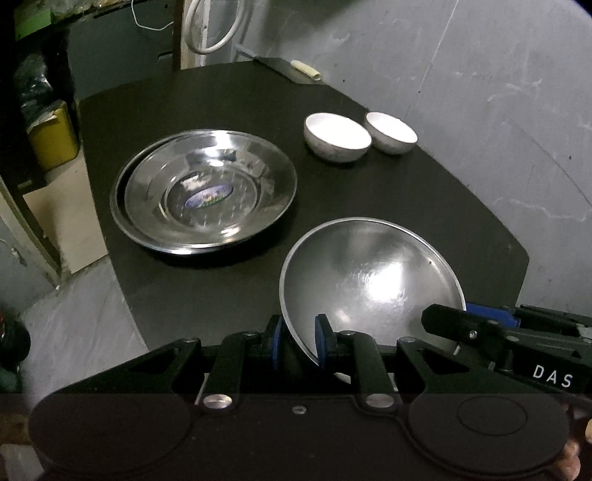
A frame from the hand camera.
Along the viewing direction, how far away is the black worktop at [370, 192]?
A: 66.6 centimetres B: 138.6 centimetres C: 288.5 centimetres D: 32.0 centimetres
D
Along the viewing direction, how far away is point [527, 313]?
A: 55.4 centimetres B: 28.8 centimetres C: 15.0 centimetres D: 7.8 centimetres
C
Along the viewing direction, how far away is point [207, 151]?
A: 12.6 centimetres B: 26.9 centimetres C: 18.4 centimetres D: 39.3 centimetres
B
Along the viewing direction, how far away is point [408, 357]?
A: 4.0 centimetres B: 8.0 centimetres
B
Along the viewing direction, how far away is point [139, 106]?
A: 20.3 centimetres B: 34.6 centimetres
B
Along the viewing direction, how far away is point [309, 449]?
A: 3.0 centimetres B: 2.1 centimetres C: 4.4 centimetres D: 6.5 centimetres
C
